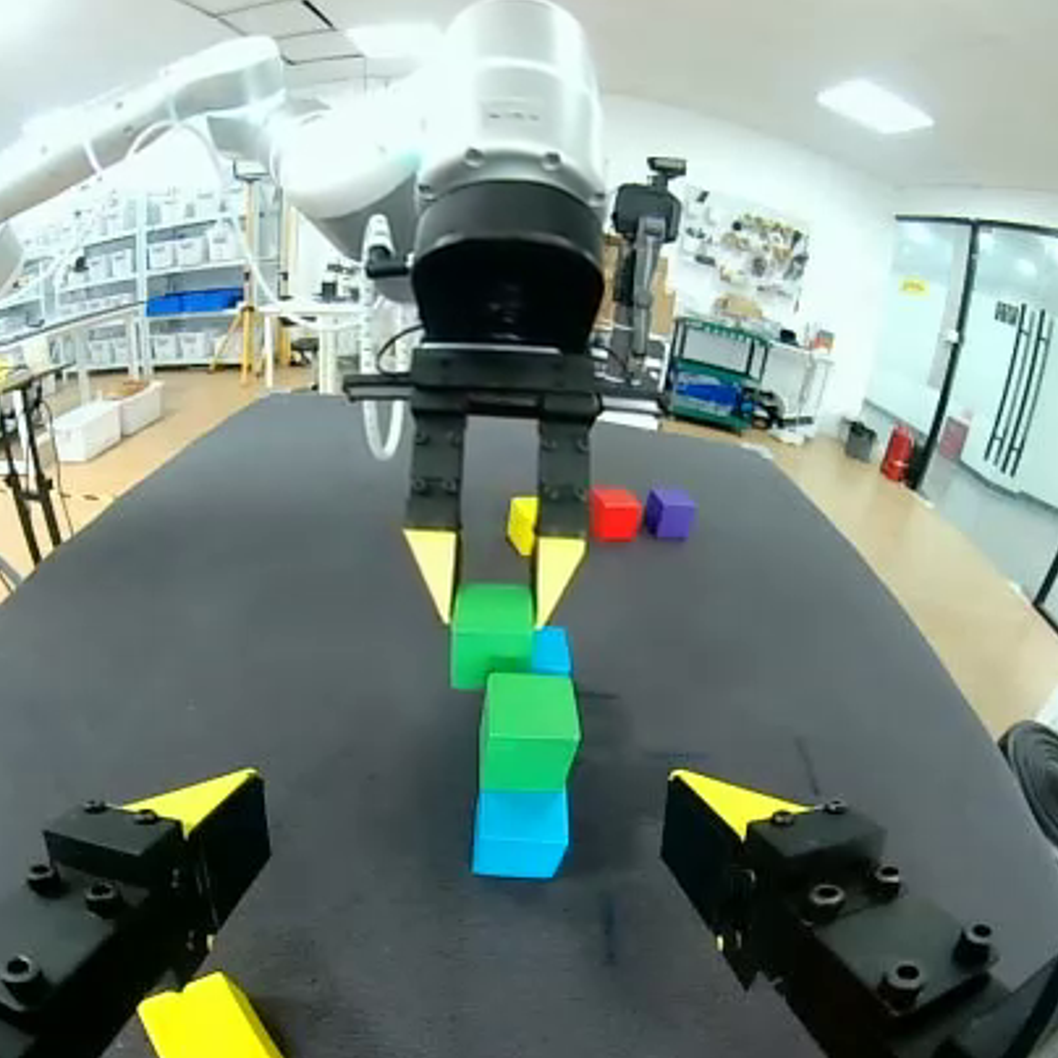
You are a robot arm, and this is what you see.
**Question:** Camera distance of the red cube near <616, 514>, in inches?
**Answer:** around 15.8 in

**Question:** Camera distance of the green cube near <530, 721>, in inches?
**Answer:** around 6.8 in

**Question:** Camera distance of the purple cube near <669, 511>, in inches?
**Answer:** around 16.3 in

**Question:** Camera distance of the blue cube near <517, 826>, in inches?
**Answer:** around 6.8 in

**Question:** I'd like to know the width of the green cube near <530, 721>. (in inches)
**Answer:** around 1.2 in

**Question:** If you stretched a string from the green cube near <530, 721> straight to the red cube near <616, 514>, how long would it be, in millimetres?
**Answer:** around 261 mm

